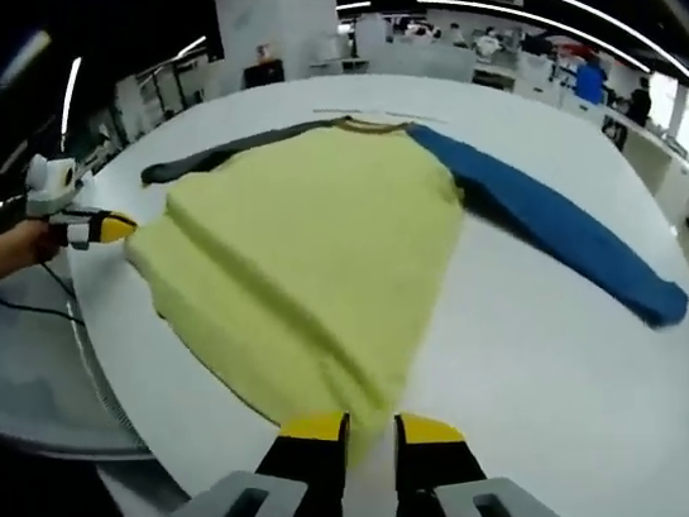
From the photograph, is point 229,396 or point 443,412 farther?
point 229,396

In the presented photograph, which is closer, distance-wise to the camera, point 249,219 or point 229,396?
point 229,396

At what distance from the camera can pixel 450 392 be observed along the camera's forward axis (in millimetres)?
121

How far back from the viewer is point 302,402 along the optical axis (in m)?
0.130

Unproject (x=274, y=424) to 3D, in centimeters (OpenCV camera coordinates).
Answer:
(-4.0, 9.0, 12.4)

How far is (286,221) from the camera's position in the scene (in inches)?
9.14

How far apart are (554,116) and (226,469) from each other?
0.904 meters

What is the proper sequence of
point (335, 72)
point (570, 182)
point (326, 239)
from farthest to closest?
point (335, 72) > point (570, 182) > point (326, 239)

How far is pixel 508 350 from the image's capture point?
12.9 centimetres

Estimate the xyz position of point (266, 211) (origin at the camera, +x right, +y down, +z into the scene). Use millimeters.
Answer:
(-75, -46, 248)

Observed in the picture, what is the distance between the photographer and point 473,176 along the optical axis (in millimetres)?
248

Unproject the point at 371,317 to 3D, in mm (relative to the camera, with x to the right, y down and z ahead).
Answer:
(16, 36, 157)

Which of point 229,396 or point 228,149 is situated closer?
point 229,396

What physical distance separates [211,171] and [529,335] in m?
0.434

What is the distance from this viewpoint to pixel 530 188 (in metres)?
0.231

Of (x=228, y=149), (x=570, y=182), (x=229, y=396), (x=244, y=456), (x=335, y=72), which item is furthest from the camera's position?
(x=335, y=72)

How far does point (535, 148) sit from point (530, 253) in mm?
265

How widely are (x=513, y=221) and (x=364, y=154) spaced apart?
0.581 feet

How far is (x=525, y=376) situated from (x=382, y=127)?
36.5 cm

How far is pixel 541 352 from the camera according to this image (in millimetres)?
123

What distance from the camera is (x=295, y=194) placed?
0.260 metres

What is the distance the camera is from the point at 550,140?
0.343 m

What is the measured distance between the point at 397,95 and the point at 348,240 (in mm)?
543
